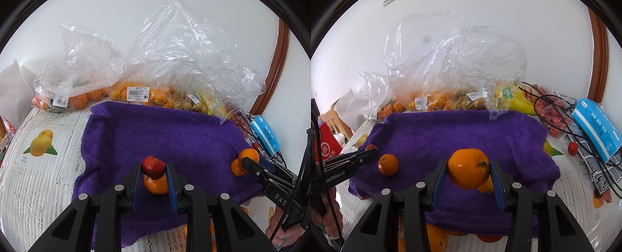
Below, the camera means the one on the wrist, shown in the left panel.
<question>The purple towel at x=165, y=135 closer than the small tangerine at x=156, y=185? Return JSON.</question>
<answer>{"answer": false}</answer>
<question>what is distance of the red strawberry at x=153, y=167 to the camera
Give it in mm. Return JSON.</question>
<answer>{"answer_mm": 109}</answer>
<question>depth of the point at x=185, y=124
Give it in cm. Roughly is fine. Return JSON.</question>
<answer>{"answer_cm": 27}</answer>
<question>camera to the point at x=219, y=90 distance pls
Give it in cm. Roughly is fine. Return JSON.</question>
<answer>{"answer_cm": 23}</answer>
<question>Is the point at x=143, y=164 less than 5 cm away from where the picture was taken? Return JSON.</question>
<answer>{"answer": false}</answer>
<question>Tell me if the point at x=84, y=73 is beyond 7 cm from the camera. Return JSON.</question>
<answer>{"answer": true}</answer>
